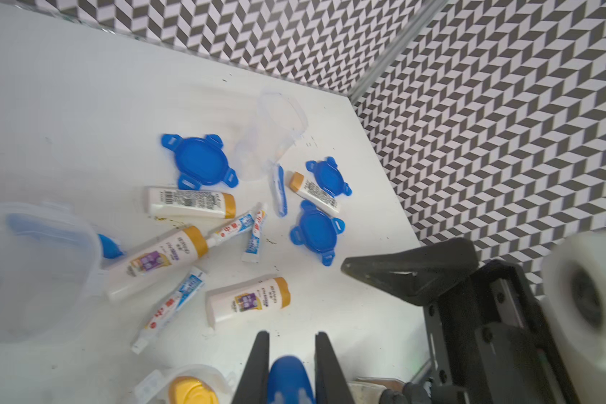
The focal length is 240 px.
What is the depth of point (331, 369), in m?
0.070
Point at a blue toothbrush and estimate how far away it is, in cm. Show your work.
Location: (289, 379)
Edge pixels: (268, 379), (309, 379)
Span in pixels = 309 - 268 = 41 px
Actual span ≈ 1.2 cm
Depth = focal length × actual span / span in pixels = 240 × 1.2 / 41 = 7.0 cm
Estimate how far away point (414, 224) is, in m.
0.742
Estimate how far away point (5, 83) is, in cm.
30.9
